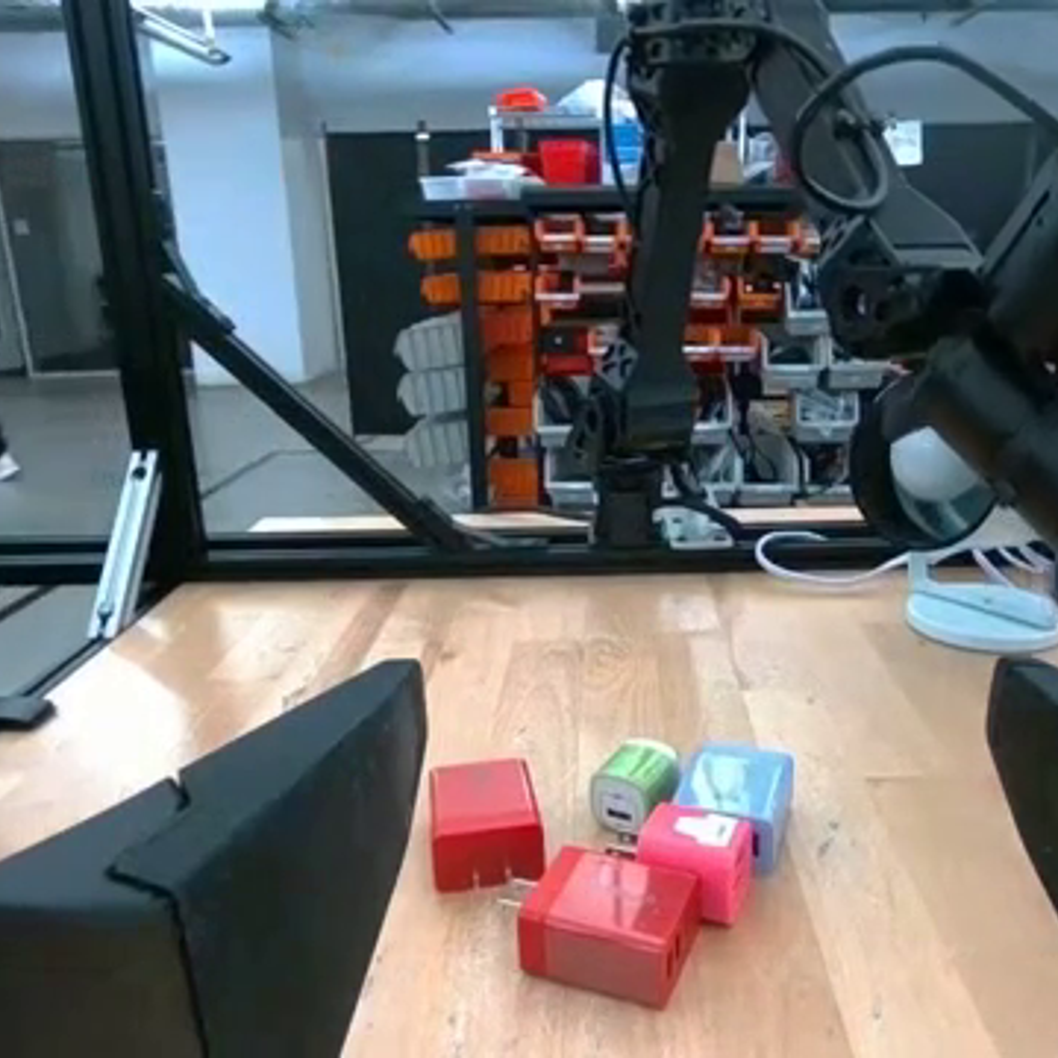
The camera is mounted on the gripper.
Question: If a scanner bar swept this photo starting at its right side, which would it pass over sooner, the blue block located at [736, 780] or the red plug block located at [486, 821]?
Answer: the blue block

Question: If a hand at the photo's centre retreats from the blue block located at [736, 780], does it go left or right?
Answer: left

